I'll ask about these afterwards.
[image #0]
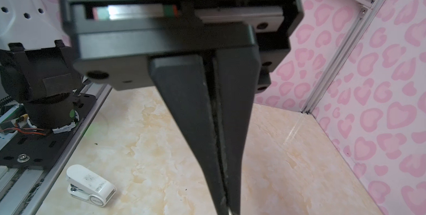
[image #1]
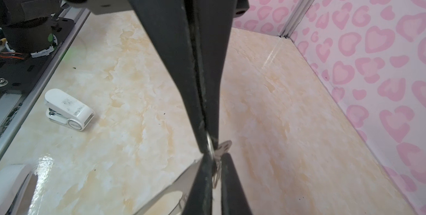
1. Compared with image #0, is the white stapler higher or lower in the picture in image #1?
Higher.
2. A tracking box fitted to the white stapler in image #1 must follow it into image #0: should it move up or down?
Down.
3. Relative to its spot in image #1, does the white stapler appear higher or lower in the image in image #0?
Lower.
